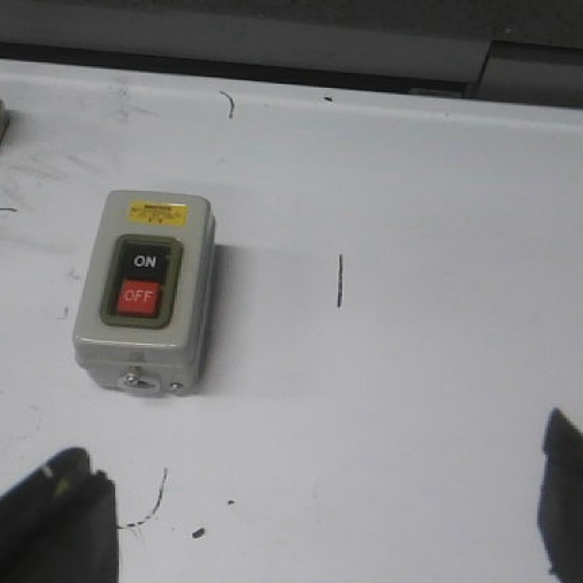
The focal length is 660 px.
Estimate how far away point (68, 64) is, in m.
0.47
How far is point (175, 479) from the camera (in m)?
0.33
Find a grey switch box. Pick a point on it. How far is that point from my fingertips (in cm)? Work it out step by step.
Where the fingertips would meet: at (327, 491), depth ≈ 11.7 cm
Grey switch box: at (141, 317), depth ≈ 31.5 cm
Forward = object depth - fingertip depth = 31.5 - 11.7 = 19.8 cm
Right of the fingertips ≈ -8.3 cm
Down from the fingertips ≈ -2.8 cm
Distance = √(forward² + right² + down²) = √(19.8² + (-8.3)² + (-2.8)²) = 21.7 cm
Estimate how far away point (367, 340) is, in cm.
37.7
